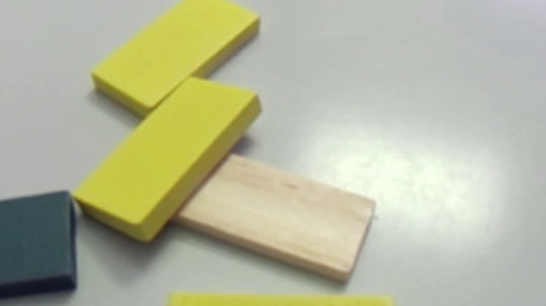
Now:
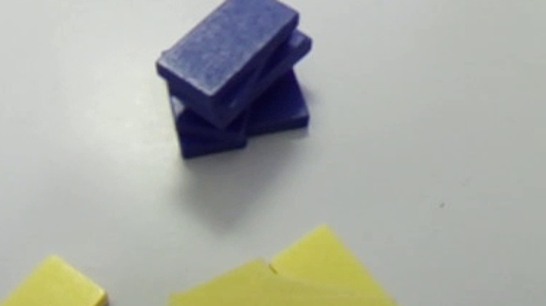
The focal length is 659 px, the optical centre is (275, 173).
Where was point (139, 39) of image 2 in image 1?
out of view
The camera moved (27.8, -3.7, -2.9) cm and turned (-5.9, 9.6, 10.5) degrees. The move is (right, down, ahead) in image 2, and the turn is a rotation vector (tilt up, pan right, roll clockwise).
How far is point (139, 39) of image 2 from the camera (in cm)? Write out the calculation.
In image 1: out of view, so can't triangulate
Depth by eye ~ 23.0 cm
